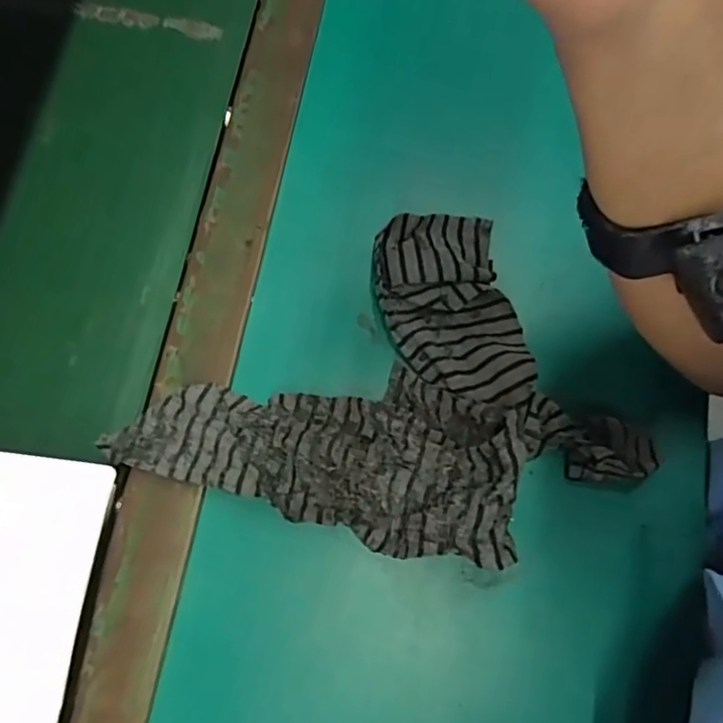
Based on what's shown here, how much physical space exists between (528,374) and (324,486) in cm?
14.1

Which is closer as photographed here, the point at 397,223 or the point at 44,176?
the point at 397,223

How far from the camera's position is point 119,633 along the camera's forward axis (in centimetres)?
34.8

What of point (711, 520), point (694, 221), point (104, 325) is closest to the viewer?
point (694, 221)

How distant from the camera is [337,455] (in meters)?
0.354

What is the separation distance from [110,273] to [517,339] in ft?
0.940

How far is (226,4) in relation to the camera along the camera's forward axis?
2.069 feet

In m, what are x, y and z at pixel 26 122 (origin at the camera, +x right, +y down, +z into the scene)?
(-0.291, -0.208, 0.516)

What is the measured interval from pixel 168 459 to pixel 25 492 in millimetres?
77

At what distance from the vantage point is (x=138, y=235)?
1.413ft

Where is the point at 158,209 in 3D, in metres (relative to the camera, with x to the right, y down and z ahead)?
(-0.149, -0.111, 0.436)

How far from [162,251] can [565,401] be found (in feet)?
0.966

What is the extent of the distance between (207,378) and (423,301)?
0.486 feet

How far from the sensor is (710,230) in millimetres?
217

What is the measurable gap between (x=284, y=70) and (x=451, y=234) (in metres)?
0.177

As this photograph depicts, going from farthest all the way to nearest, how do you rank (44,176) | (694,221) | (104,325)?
(44,176)
(104,325)
(694,221)

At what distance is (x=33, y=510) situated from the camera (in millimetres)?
329

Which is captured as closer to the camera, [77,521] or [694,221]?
[694,221]

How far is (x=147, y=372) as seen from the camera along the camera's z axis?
1.319 feet

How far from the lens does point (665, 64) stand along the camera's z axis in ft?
0.555

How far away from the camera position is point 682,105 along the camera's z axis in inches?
7.08

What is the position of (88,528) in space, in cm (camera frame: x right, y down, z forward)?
(-15.2, 9.3, 33.1)

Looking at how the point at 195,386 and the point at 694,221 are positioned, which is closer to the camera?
the point at 694,221
